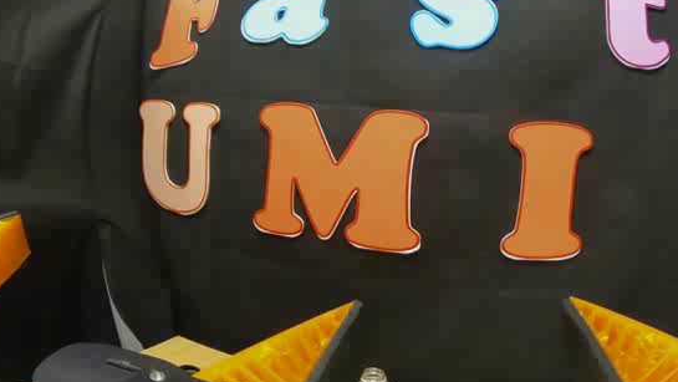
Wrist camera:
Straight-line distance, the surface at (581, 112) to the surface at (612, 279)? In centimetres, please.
~39cm
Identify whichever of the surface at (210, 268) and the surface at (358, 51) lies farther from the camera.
the surface at (210, 268)
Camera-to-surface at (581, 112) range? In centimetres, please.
~66cm
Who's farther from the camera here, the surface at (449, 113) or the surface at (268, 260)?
the surface at (268, 260)
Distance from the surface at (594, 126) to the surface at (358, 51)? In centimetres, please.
~52cm
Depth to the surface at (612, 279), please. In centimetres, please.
~64cm
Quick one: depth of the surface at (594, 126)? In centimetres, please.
~65cm
